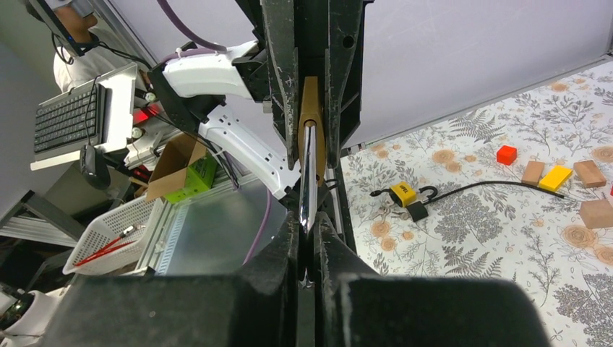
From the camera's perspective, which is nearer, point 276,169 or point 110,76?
point 276,169

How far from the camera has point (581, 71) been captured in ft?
2.259

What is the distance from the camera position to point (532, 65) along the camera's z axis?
2.528 ft

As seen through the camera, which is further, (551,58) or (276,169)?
(551,58)

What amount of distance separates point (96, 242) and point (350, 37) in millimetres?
1342

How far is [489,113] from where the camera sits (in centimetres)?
71.4

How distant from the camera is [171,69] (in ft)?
1.523

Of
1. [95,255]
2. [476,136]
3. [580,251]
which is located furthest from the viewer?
[95,255]

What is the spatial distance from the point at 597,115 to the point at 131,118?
0.933m

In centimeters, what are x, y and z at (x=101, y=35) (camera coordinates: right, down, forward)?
(-46.1, -31.3, 68.5)

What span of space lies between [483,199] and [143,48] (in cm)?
78.2

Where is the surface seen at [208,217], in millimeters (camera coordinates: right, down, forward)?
(-283, 115, 875)

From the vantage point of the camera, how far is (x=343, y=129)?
231 mm

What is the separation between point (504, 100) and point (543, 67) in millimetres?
174

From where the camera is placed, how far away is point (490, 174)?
0.597m

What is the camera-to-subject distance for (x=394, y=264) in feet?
1.801

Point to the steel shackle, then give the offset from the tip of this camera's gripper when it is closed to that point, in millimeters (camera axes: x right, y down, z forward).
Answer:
(309, 170), offset (1, -21, 1)

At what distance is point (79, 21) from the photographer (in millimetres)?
660
